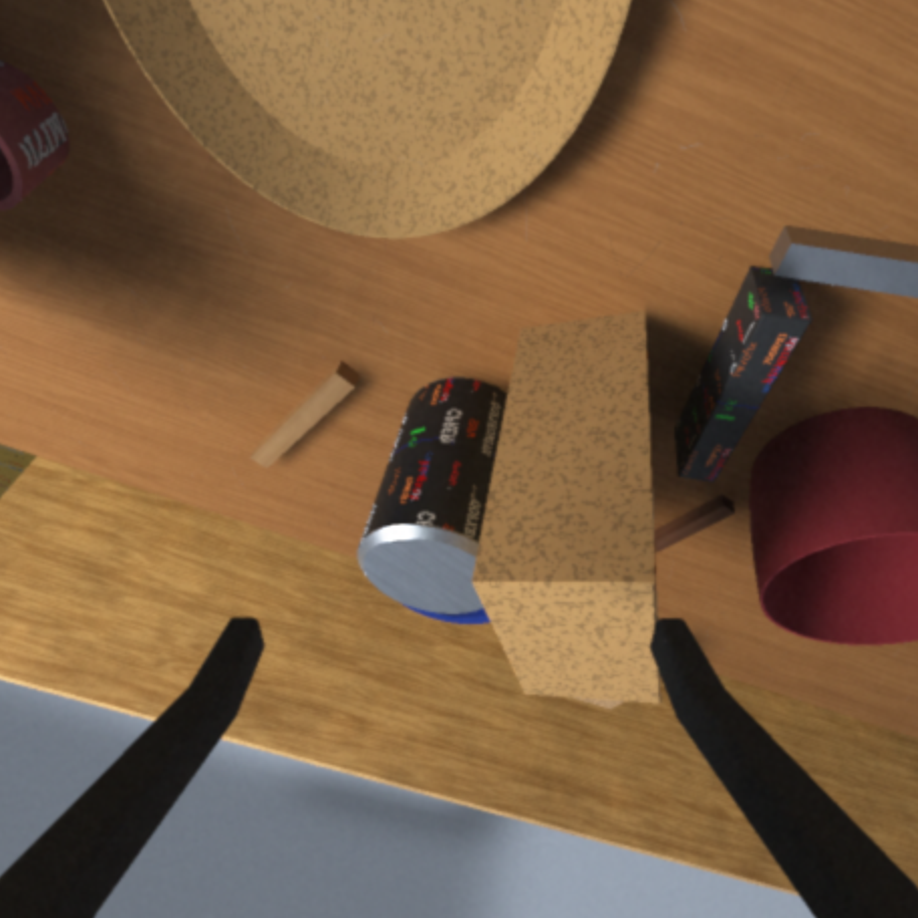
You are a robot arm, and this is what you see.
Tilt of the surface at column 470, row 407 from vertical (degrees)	0
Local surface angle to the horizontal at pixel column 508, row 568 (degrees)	90
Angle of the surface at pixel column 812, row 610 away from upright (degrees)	1
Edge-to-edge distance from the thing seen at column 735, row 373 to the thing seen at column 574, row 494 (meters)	0.012
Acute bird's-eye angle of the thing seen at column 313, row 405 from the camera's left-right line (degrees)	48
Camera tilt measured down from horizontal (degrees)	42
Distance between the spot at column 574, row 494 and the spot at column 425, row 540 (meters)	0.073
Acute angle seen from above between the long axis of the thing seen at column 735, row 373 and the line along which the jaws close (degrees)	87
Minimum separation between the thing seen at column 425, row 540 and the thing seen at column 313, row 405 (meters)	0.032
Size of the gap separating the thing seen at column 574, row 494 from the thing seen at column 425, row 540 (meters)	0.006
